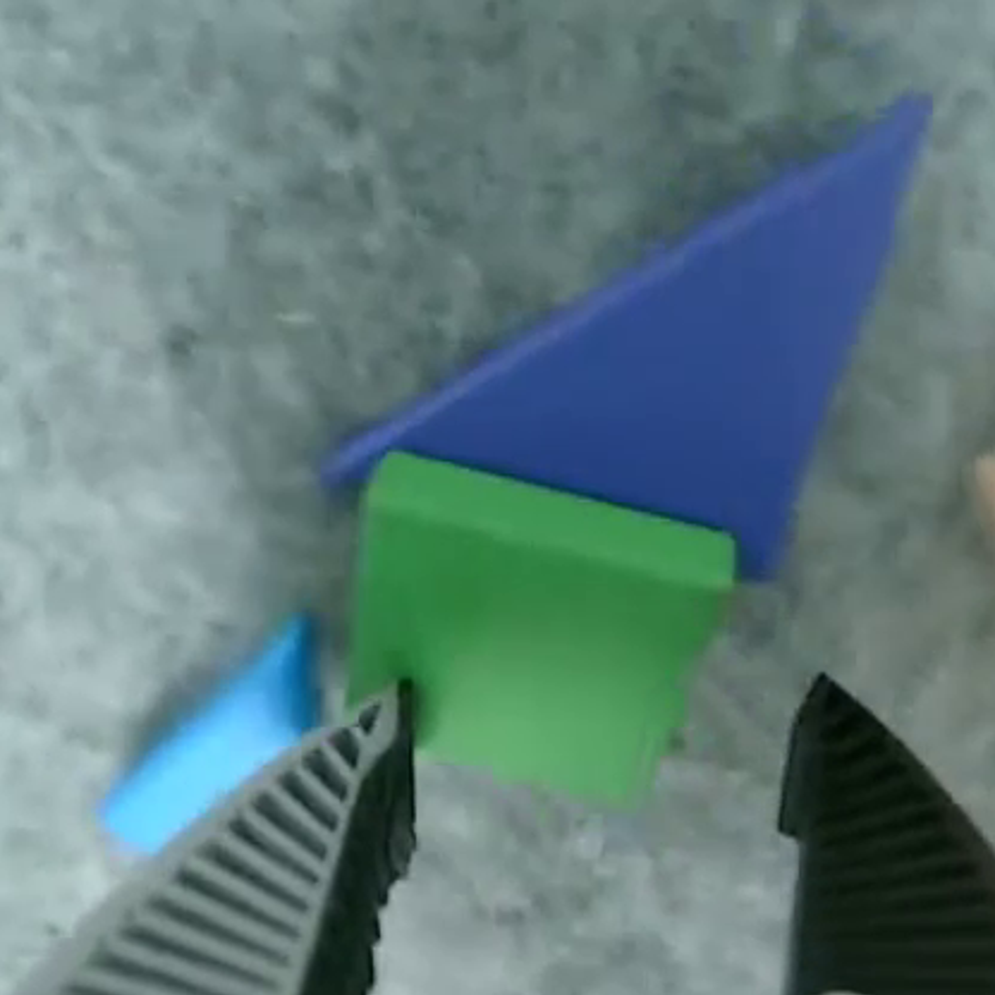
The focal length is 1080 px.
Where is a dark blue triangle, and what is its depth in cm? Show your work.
Position in the image: (666, 395)
Endpoints: (619, 280), (783, 547)
Size in the image = √((783 - 619)² + (547 - 280)²) = 313 px
Actual size ≈ 3.2 cm
Depth = focal length · actual size / size in the image = 1080 · 3.2 / 313 = 11.0 cm
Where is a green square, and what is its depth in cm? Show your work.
Position in the image: (548, 620)
Endpoints: (358, 591), (689, 674)
Size in the image = √((689 - 358)² + (674 - 591)²) = 341 px
Actual size ≈ 3.5 cm
Depth = focal length · actual size / size in the image = 1080 · 3.5 / 341 = 11.1 cm
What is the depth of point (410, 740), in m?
0.114
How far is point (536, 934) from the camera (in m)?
0.136
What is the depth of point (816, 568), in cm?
11.8
